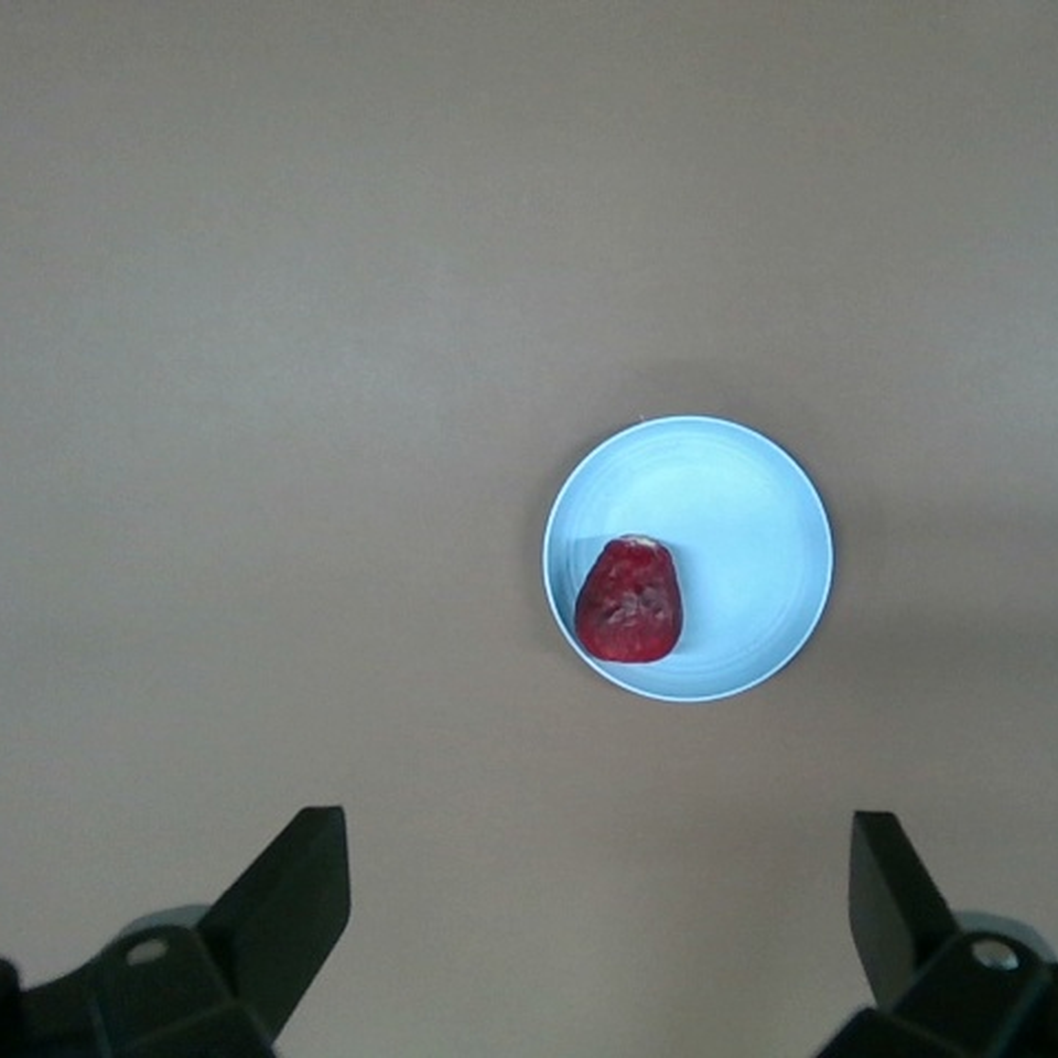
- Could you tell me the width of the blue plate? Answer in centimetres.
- 19.8 centimeters
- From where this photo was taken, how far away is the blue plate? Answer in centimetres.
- 59.8 centimeters
